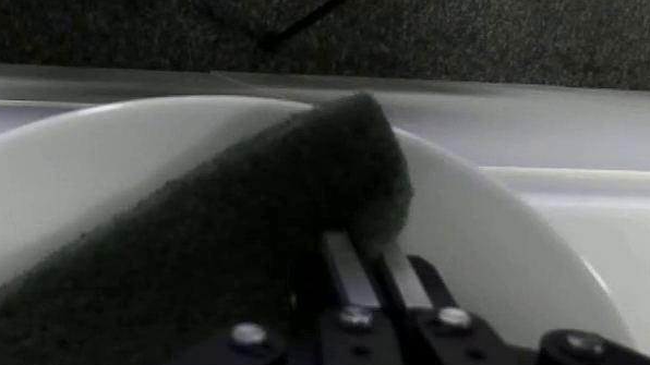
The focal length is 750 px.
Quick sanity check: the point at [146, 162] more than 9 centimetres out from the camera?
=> Yes
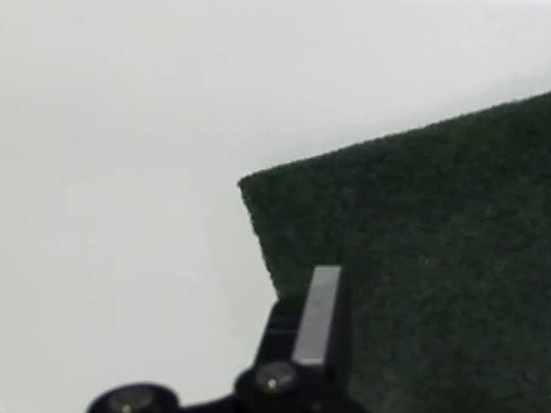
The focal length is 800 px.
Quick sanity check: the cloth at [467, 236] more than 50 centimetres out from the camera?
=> No
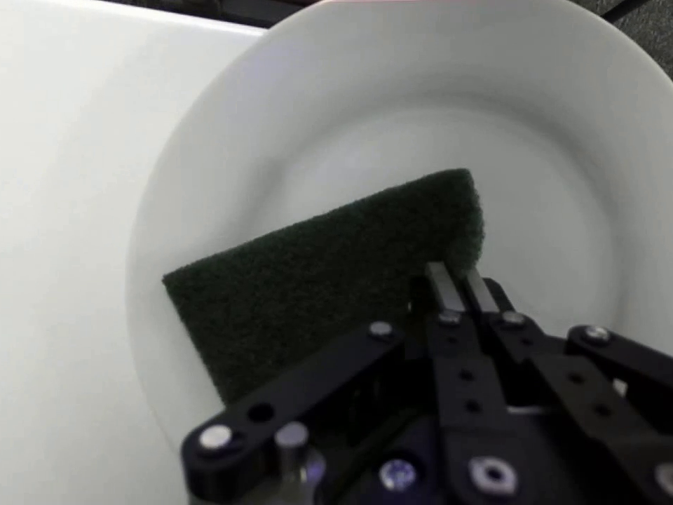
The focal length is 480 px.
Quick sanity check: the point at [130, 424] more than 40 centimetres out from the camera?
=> No
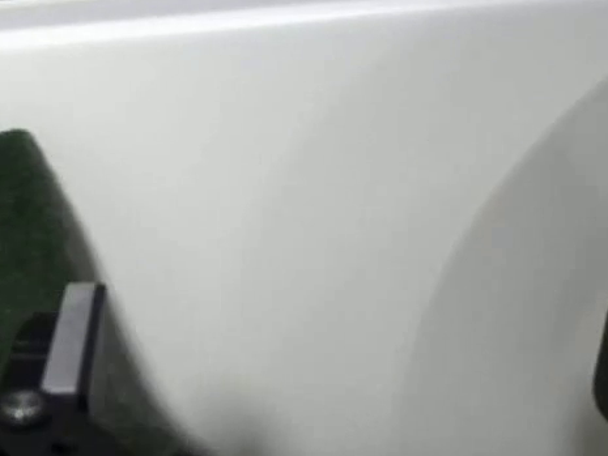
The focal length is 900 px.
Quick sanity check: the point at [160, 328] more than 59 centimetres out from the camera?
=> No
